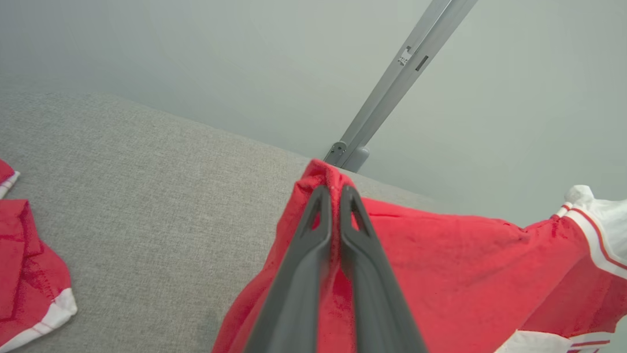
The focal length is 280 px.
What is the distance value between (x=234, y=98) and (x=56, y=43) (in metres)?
0.341

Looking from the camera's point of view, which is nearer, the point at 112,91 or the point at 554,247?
the point at 554,247

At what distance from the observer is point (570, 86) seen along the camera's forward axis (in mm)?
610

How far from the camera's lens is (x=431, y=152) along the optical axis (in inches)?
29.41

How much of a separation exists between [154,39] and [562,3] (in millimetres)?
766

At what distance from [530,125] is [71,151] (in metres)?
0.883

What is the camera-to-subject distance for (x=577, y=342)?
27.6 centimetres

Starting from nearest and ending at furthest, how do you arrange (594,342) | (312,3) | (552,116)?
(594,342), (312,3), (552,116)

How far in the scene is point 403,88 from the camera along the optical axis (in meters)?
0.618

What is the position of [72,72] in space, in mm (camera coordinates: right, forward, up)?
(-488, 572, 211)

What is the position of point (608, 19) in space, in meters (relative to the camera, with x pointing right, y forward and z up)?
(0.582, 0.509, 0.310)

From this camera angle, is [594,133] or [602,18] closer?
[602,18]

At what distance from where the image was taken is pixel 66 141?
0.840ft

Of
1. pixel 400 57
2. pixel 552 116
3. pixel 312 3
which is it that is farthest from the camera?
pixel 552 116

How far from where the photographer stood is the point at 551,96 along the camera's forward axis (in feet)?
2.062

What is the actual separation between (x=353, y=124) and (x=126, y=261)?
55.9 cm

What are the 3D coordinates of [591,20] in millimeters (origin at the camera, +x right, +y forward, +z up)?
(545, 510, 307)

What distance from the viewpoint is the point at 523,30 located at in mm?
530

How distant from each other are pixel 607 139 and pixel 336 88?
765mm

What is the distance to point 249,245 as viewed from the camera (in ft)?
0.852

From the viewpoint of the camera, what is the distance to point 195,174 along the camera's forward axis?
29.0 cm

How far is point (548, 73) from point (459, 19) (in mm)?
262

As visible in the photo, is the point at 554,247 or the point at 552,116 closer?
the point at 554,247
